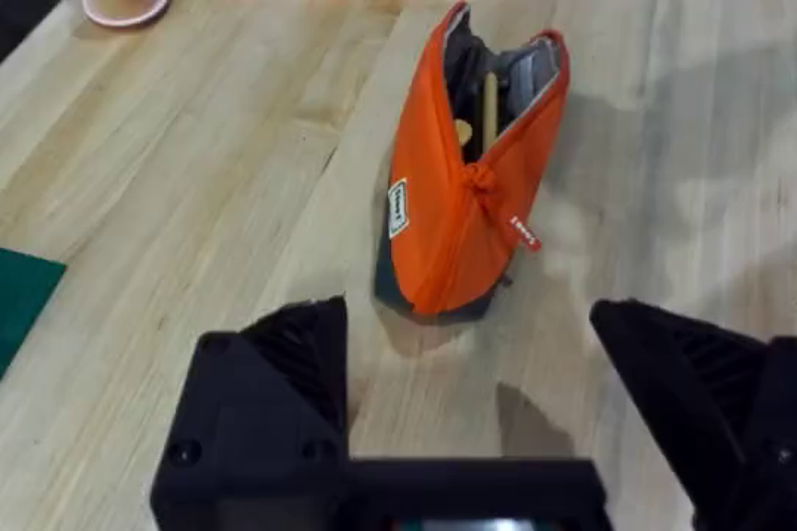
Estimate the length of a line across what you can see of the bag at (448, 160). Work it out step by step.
True size ~ 9.7 cm
Edges: (393, 150), (540, 178)
Size in the image = sqrt((540 - 393)**2 + (178 - 150)**2) = 150 px
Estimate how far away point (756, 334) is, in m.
0.357
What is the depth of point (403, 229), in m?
0.341
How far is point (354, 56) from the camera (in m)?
0.480
